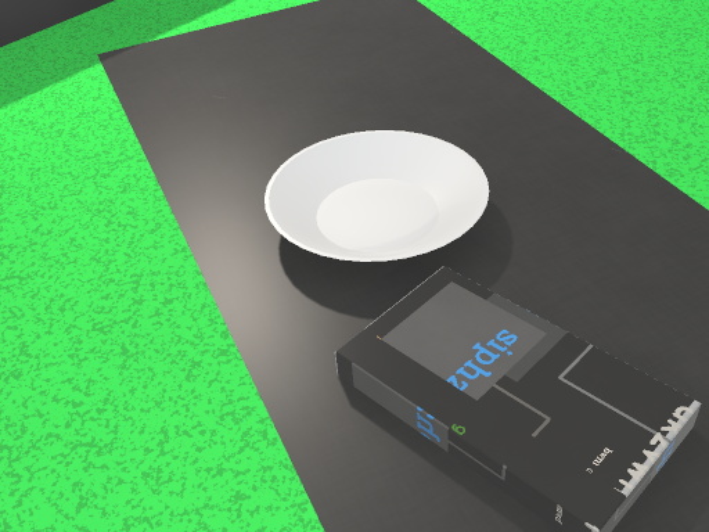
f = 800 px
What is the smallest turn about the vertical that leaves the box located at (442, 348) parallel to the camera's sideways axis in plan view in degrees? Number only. 44
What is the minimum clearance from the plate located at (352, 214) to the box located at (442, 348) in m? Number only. 0.012
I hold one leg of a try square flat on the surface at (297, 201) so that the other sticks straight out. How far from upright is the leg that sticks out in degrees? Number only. 36
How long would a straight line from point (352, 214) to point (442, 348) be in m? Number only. 0.154
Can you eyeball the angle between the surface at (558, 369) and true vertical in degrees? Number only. 90
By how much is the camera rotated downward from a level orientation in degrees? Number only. 41
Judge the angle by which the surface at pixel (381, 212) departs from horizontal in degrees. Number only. 0
